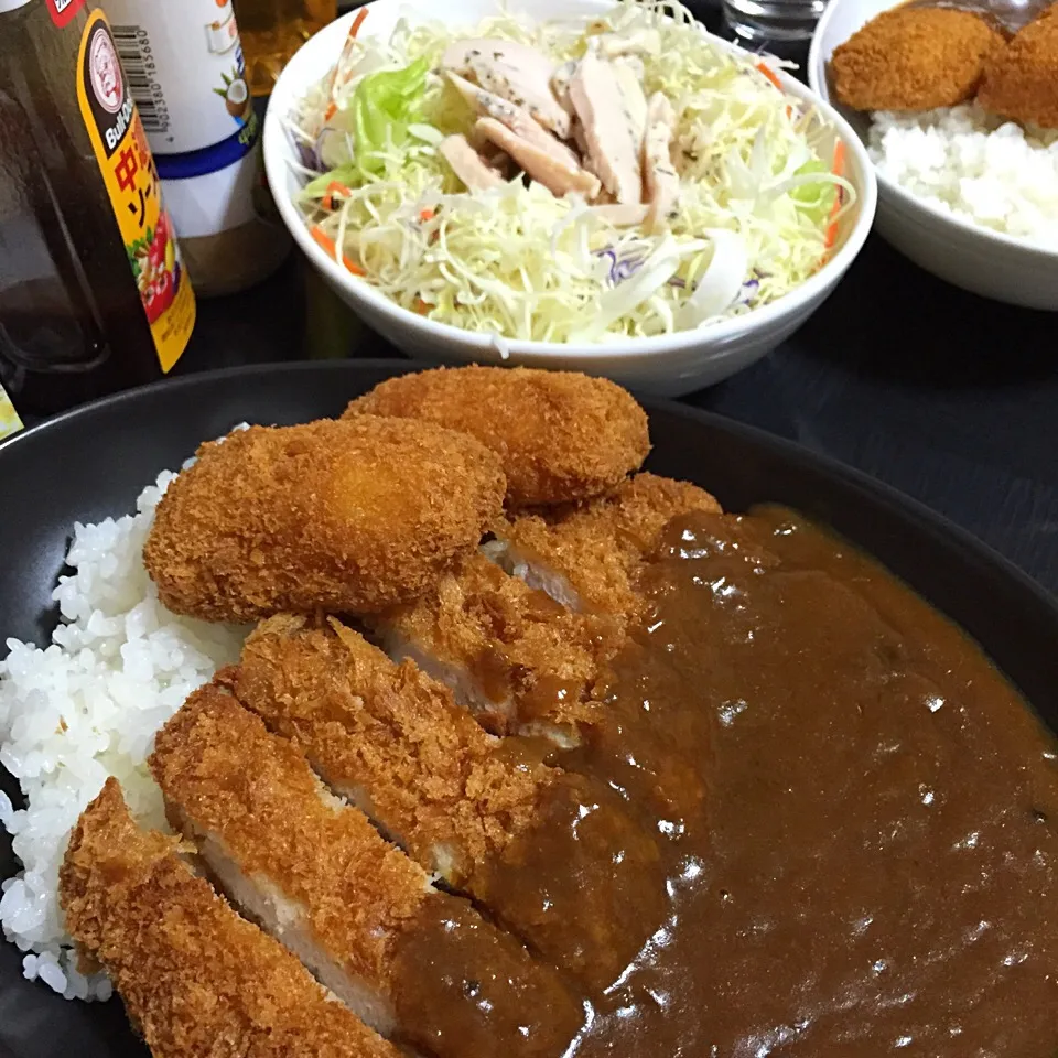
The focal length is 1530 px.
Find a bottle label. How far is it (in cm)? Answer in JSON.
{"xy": [133, 192], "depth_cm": 40.3}
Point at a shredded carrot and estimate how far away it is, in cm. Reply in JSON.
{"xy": [837, 197], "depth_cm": 46.5}
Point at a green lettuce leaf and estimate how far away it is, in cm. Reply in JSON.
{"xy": [386, 109], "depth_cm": 46.0}
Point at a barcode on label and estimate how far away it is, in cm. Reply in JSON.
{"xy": [141, 76], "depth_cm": 41.6}
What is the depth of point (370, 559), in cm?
35.8
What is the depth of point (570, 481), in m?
0.383
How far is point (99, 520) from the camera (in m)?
0.401
